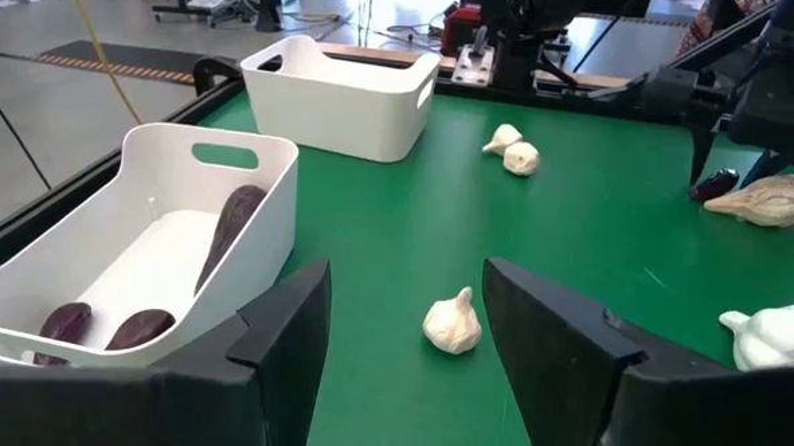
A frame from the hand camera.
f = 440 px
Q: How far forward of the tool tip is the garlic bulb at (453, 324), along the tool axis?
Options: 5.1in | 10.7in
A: 5.1in
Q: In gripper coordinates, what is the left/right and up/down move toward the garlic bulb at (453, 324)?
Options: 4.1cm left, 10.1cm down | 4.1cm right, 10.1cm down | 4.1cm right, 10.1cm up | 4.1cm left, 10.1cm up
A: 4.1cm right, 10.1cm down
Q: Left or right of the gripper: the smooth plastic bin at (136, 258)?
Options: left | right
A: left
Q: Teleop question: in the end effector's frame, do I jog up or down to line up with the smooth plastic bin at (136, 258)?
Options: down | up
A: down
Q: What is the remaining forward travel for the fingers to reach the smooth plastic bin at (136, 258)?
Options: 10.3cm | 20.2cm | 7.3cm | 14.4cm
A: 20.2cm
